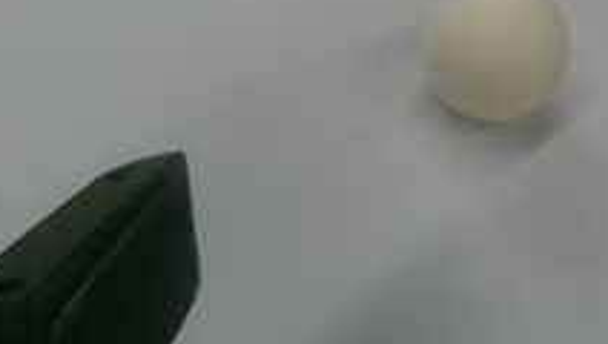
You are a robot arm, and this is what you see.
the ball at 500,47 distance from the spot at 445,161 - 36 mm.
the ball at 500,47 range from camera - 149 mm.
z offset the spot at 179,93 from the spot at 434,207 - 28 mm.
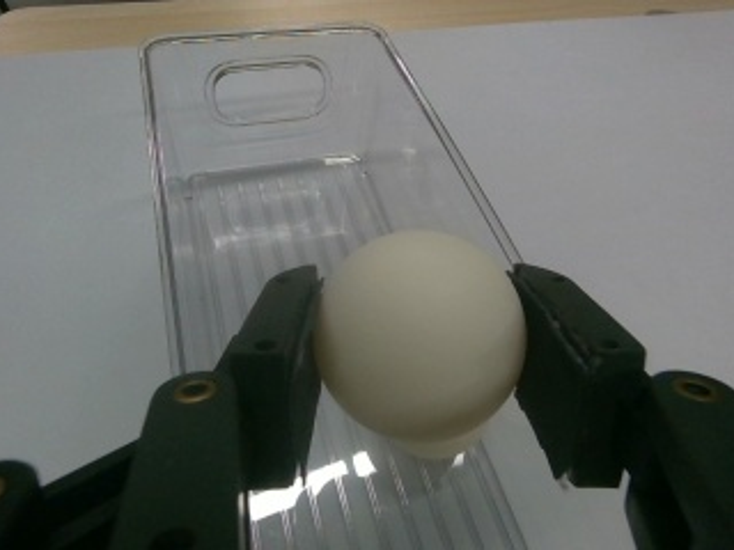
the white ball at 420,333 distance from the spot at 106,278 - 193 mm.
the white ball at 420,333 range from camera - 72 mm.
